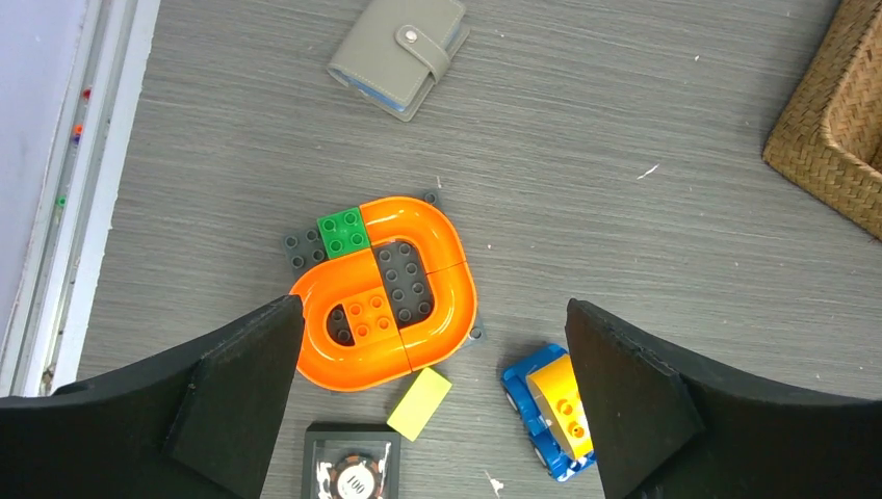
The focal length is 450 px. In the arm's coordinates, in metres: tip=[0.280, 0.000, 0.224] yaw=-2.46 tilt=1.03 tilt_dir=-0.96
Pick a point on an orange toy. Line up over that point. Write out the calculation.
Orange toy: pixel (387, 352)
Going straight down, the gripper lands at: (405, 313)
Error right in the picture: about -0.014 m
Error up in the picture: about -0.028 m
Picture right, in the arm's axes = (cos(yaw), sin(yaw)) = (cos(-2.46), sin(-2.46)) = (-0.777, -0.630)
Picture up, in the arm's axes = (-sin(yaw), cos(yaw)) = (0.630, -0.777)
Move = error right * picture right + error up * picture up = -0.014 * (-0.777, -0.630) + (-0.028) * (0.630, -0.777) = (-0.007, 0.031) m
New position = tip + move = (0.280, 0.000) + (-0.007, 0.031) = (0.273, 0.031) m
Length of the move = sqrt((-0.007)^2 + 0.031^2) = 0.032 m
Already lined up (within 0.02 m)? 0.032 >= 0.02, so no
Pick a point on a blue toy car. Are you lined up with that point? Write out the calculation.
Blue toy car: pixel (516, 382)
Going straight down, the gripper lands at: (405, 313)
Error right in the picture: about 0.084 m
Error up in the picture: about -0.052 m
Picture right, in the arm's axes = (cos(yaw), sin(yaw)) = (cos(-2.46), sin(-2.46)) = (-0.777, -0.630)
Picture up, in the arm's axes = (-sin(yaw), cos(yaw)) = (0.630, -0.777)
Move = error right * picture right + error up * picture up = 0.084 * (-0.777, -0.630) + (-0.052) * (0.630, -0.777) = (-0.098, -0.013) m
New position = tip + move = (0.280, 0.000) + (-0.098, -0.013) = (0.182, -0.013) m
Length of the move = sqrt((-0.098)^2 + (-0.013)^2) = 0.099 m
Lined up (within 0.02 m)? 0.099 >= 0.02, so no
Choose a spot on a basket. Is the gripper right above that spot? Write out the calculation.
Basket: pixel (822, 151)
Going straight down, the gripper lands at: (405, 313)
Error right in the picture: about 0.335 m
Error up in the picture: about 0.129 m
Picture right, in the arm's axes = (cos(yaw), sin(yaw)) = (cos(-2.46), sin(-2.46)) = (-0.777, -0.630)
Picture up, in the arm's axes = (-sin(yaw), cos(yaw)) = (0.630, -0.777)
Move = error right * picture right + error up * picture up = 0.335 * (-0.777, -0.630) + 0.129 * (0.630, -0.777) = (-0.179, -0.311) m
New position = tip + move = (0.280, 0.000) + (-0.179, -0.311) = (0.101, -0.311) m
Length of the move = sqrt((-0.179)^2 + (-0.311)^2) = 0.359 m
Lined up (within 0.02 m)? 0.359 >= 0.02, so no
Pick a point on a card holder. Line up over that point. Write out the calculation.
Card holder: pixel (403, 42)
Going straight down, the gripper lands at: (405, 313)
Error right in the picture: about -0.004 m
Error up in the picture: about 0.212 m
Picture right, in the arm's axes = (cos(yaw), sin(yaw)) = (cos(-2.46), sin(-2.46)) = (-0.777, -0.630)
Picture up, in the arm's axes = (-sin(yaw), cos(yaw)) = (0.630, -0.777)
Move = error right * picture right + error up * picture up = -0.004 * (-0.777, -0.630) + 0.212 * (0.630, -0.777) = (0.137, -0.162) m
New position = tip + move = (0.280, 0.000) + (0.137, -0.162) = (0.417, -0.162) m
Length of the move = sqrt(0.137^2 + (-0.162)^2) = 0.212 m
Already lined up (within 0.02 m)? 0.212 >= 0.02, so no
